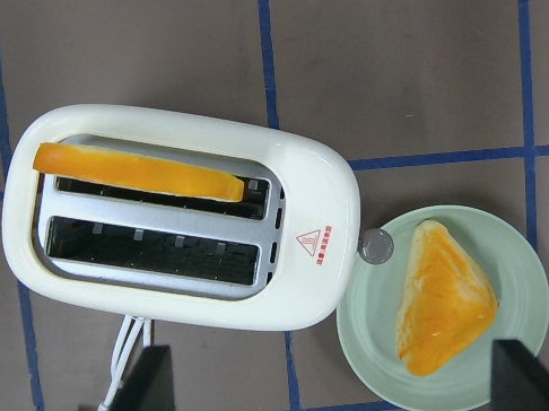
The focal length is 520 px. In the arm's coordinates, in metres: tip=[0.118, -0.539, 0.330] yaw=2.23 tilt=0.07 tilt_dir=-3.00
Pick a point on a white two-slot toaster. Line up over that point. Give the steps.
White two-slot toaster: pixel (311, 187)
Spot straight below the gripper: (301, 248)
Offset right in the picture ≈ 0.007 m
Offset up in the picture ≈ 0.037 m
Picture right, in the arm's axes = (cos(yaw), sin(yaw)) = (cos(2.23), sin(2.23)) = (-0.612, 0.790)
Picture up, in the arm's axes = (-sin(yaw), cos(yaw)) = (-0.790, -0.612)
Move = offset right · picture right + offset up · picture up = 0.007 · (-0.612, 0.790) + 0.037 · (-0.790, -0.612) = (-0.034, -0.017) m
New position = tip + move = (0.118, -0.539) + (-0.034, -0.017) = (0.084, -0.556) m
Length of the move = √((-0.034)² + (-0.017)²) = 0.038 m
Lined up before moving (within 0.02 m)? 0.038 ≥ 0.02, so no
